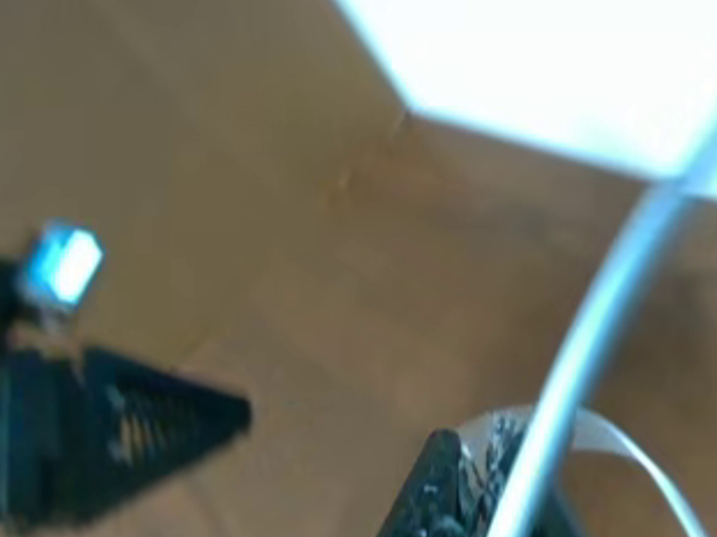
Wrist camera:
Q1. What depth does the camera see pixel (x=192, y=118) at?
A1. ~90.7cm

Q2. How far off is pixel (x=47, y=473) from whoever took this picture?
A2. ~31.1cm

Q3. How far does pixel (x=423, y=127) lie from the point of view of this shot?
A3. ~103.3cm

Q4. How far into the scene is pixel (x=91, y=333), counting from the camera?
A4. ~93.5cm

Q5. What distance is pixel (x=1, y=155) from the camera at?
A5. ~81.6cm

Q6. How far away does pixel (x=17, y=326) sit from the point where this was shot?
A6. ~36.6cm

Q7. Give me the depth of pixel (x=476, y=469).
A7. ~8.3cm

